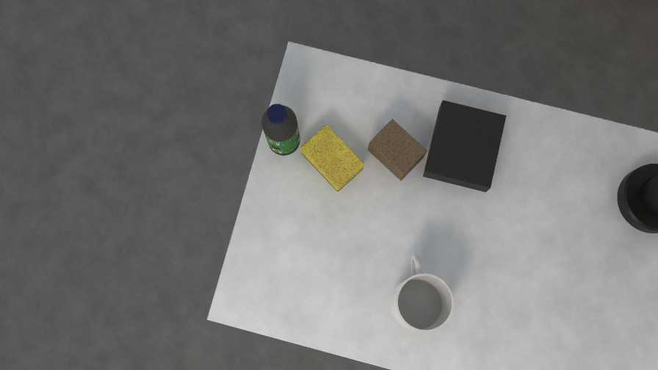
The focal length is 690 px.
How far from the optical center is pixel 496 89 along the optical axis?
1982 millimetres

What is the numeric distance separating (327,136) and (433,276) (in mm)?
309

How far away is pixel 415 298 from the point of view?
119.0 cm

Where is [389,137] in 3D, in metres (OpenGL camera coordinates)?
(0.105, 0.082, -1.193)

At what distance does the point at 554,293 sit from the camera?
1194 mm

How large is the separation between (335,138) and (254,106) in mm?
808

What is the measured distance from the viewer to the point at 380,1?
2.038 m

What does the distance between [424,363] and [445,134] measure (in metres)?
0.395

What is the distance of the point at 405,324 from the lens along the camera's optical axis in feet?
3.559

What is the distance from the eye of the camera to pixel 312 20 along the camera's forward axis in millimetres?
2028

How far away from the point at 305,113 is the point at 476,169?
32.1 cm

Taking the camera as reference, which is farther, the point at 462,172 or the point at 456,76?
the point at 456,76

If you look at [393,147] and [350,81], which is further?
[350,81]

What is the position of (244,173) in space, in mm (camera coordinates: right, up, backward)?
(-238, 32, -1938)

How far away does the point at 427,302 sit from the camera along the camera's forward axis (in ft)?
3.899

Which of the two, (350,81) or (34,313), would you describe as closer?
(350,81)

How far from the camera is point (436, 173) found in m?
1.196

